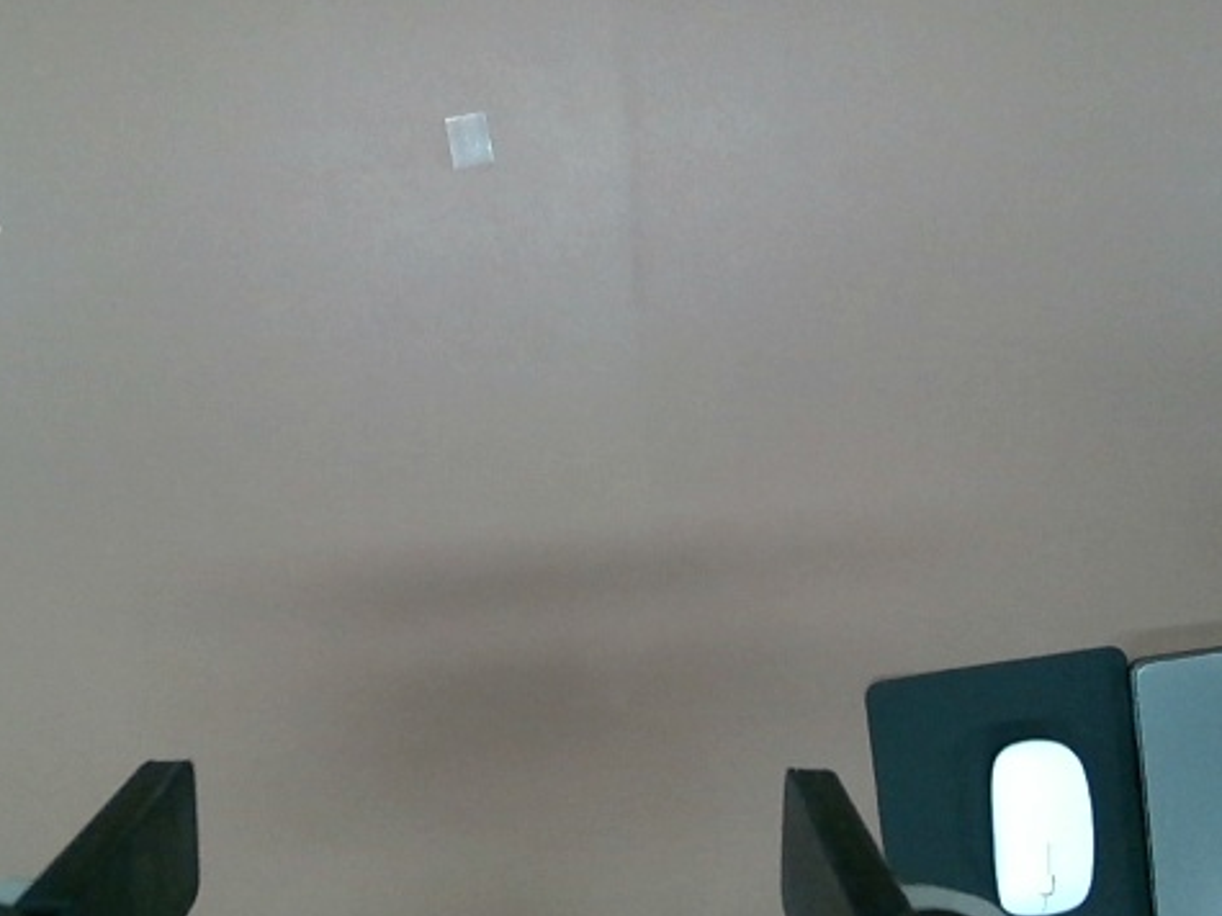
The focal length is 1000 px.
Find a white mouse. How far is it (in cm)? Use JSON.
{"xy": [1043, 793], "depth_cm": 60.5}
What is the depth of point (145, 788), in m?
0.139
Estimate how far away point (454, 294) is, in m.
0.596
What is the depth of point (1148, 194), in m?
0.586
